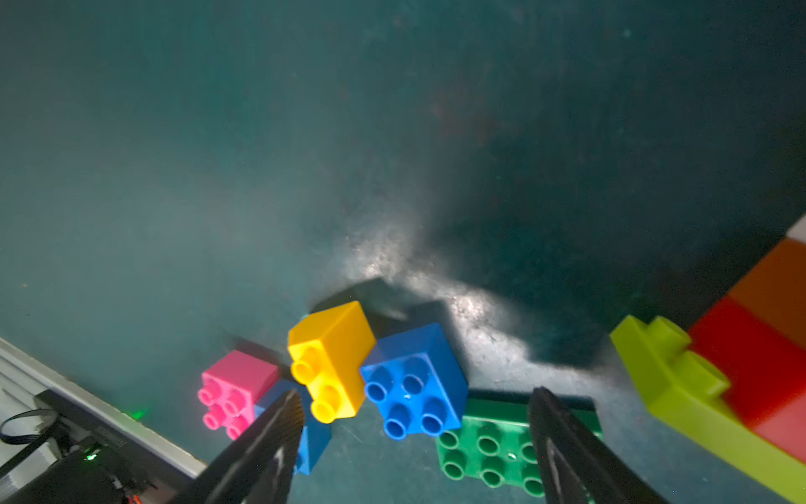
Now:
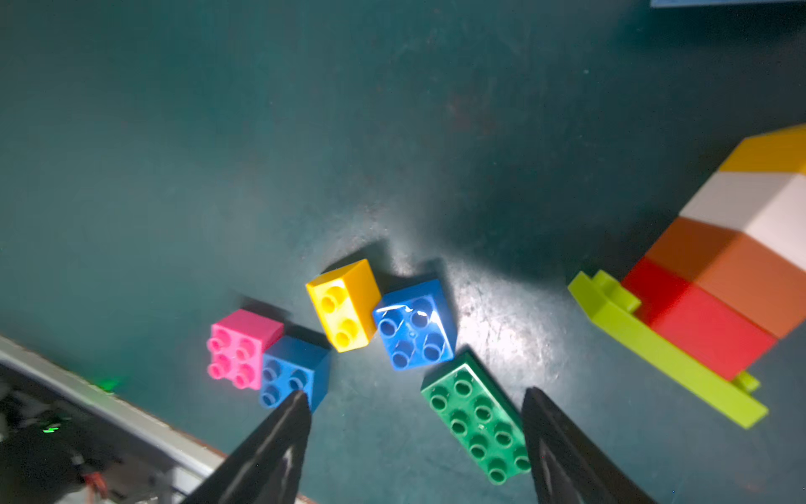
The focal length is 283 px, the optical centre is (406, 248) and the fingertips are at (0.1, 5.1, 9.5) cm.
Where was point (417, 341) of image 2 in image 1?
[415, 405]
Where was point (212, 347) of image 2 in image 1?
[202, 399]
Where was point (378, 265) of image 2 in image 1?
[371, 306]
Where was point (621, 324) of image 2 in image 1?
[706, 426]
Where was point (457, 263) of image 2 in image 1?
[462, 304]
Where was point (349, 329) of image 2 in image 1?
[330, 399]
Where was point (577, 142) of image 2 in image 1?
[617, 139]
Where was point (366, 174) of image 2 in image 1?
[343, 198]
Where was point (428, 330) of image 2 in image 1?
[424, 396]
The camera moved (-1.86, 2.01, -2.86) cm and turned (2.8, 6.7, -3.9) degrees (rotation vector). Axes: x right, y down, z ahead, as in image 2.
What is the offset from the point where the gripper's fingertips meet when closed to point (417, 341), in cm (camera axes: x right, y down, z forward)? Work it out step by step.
In image 1: (415, 405)
Lens distortion: small
With the camera's turn undone = (415, 405) rotated by (-2.8, -6.7, 3.9) degrees = (370, 424)
Parallax in y = 424 − 341 = 83 px
Pixels from centre = 424 − 248 = 176 px
Depth = (focal length × move down − pixels from centre × move ahead) ÷ parallax = (283 × 2.01 − 176 × (-2.86)) ÷ 83 = (568.83 − (-503.36)) ÷ 83 = 1072.19 ÷ 83 = 12.9 cm
Right of the camera ≈ 0.5 cm
Down from the camera ≈ 3.9 cm
From the fingertips = (right, down, depth) − fingertips = (0.5, 3.9, 12.9) − (0.1, 5.1, 9.5) = (0.4, -1.2, 3.4) cm
Would closing now pinch that exact spot? no
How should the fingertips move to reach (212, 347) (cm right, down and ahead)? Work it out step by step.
In image 1: (202, 399)
Lens distortion: small
With the camera's turn undone = (202, 399) rotated by (-2.8, -6.7, 3.9) degrees = (127, 417)
Parallax in x = 127 − 212 = -85 px
Pixels from centre = 127 − 406 = -279 px
Depth = (focal length × move right − pixels from centre × move ahead) ÷ parallax = (283 × (-1.86) − (-279) × (-2.86)) ÷ (-85) = (-526.38 − 797.94) ÷ (-85) = -1324.32 ÷ (-85) = 15.6 cm
Right of the camera ≈ -10.8 cm
Down from the camera ≈ 5.1 cm
From the fingertips = (right, down, depth) − fingertips = (-10.8, 5.1, 15.6) − (0.1, 5.1, 9.5) = (-10.9, 0.0, 6.1) cm
Would closing now pinch that exact spot? no
